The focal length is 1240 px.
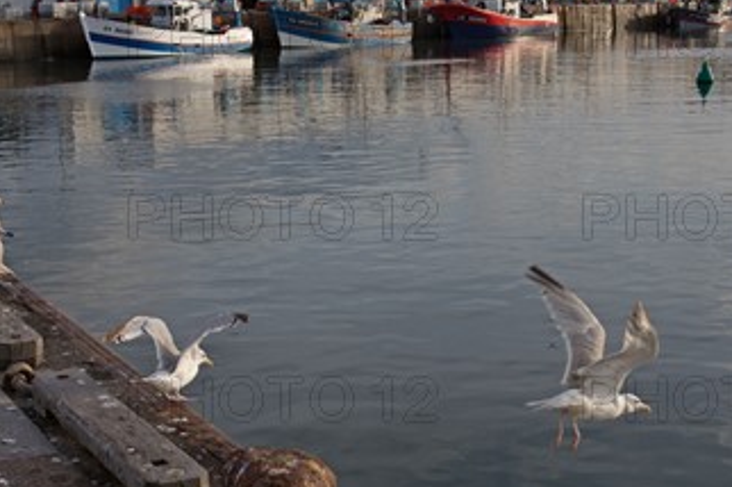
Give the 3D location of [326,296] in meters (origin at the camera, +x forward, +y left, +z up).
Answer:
(13.91, 0.45, -0.60)

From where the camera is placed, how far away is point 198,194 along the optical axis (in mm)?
21435

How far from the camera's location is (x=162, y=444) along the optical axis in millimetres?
5947

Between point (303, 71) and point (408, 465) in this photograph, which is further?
point (303, 71)

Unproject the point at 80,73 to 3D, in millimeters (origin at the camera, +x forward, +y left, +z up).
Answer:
(57706, 13252, 7859)

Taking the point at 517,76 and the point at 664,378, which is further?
the point at 517,76

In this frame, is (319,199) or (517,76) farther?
(517,76)

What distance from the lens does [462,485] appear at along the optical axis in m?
8.54

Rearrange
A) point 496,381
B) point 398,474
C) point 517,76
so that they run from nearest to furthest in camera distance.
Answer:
point 398,474, point 496,381, point 517,76

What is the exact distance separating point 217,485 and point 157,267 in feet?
32.4

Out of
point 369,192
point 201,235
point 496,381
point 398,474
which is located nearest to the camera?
point 398,474

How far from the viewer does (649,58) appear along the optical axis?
6389 centimetres

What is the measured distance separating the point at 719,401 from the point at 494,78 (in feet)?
131

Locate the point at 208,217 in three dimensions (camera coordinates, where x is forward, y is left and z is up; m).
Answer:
(19.11, 2.44, 0.40)

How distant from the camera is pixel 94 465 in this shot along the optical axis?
6076 mm

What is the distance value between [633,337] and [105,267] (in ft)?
33.7

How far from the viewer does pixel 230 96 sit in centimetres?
4373

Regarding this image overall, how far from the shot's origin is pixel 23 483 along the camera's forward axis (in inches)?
230

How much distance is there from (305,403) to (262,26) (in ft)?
230

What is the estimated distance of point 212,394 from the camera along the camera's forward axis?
10.5 m

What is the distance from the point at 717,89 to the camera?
1669 inches

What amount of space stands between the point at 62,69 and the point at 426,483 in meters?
55.5

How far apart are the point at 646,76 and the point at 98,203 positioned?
110 feet
